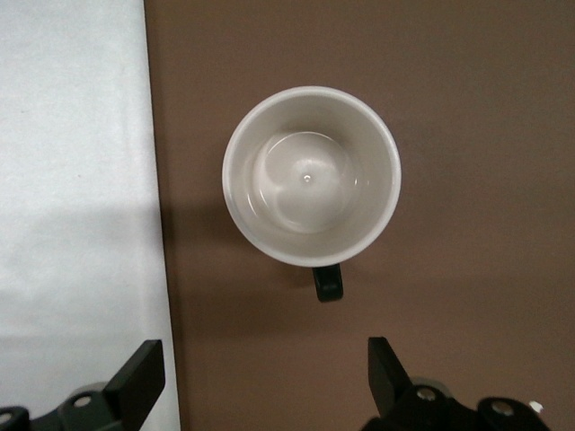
| the mug breadth | 11 centimetres. |
| the mug range from camera | 27 centimetres. |
